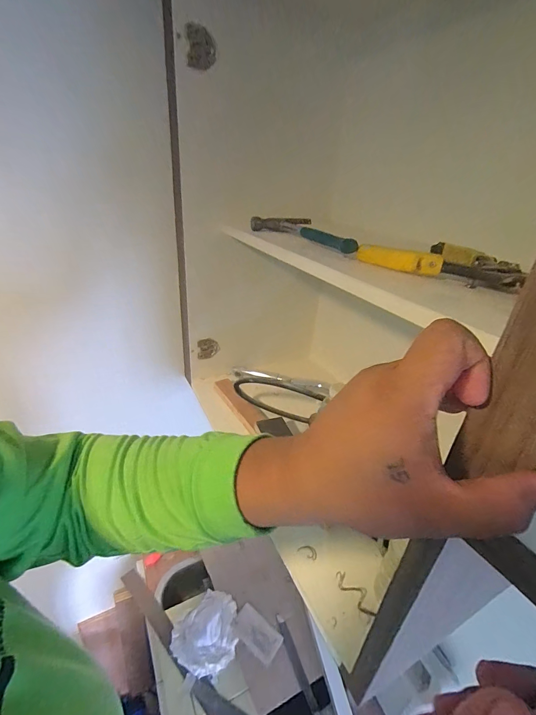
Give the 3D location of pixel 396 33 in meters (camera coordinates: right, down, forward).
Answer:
(0.193, -0.487, 0.496)

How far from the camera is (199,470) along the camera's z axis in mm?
228

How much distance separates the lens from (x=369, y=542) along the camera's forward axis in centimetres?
46.7

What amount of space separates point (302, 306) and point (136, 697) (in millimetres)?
1734

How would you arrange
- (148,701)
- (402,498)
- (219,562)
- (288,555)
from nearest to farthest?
(402,498) → (288,555) → (219,562) → (148,701)

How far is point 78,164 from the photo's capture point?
546 mm

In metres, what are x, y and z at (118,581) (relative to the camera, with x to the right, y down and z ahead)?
(-0.495, 0.741, 1.092)

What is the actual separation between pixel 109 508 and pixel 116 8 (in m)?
0.365

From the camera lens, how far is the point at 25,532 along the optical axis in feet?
0.800

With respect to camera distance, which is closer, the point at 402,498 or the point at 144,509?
the point at 402,498

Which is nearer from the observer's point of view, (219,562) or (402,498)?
(402,498)

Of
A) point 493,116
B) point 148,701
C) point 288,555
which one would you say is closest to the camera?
point 288,555

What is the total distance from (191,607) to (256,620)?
184 mm

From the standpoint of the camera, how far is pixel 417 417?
15.5 centimetres

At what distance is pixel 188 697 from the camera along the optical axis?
75.8 cm

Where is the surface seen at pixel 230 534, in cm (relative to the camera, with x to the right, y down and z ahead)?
(-2.5, 11.9, 22.1)

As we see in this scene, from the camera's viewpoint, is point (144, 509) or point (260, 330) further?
point (260, 330)

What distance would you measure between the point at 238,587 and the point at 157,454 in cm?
94.2

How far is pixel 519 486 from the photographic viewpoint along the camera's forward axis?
146mm

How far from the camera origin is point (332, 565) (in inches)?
17.54

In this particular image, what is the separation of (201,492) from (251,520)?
0.124 ft

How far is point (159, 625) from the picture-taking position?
0.900m

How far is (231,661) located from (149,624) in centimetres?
25.3
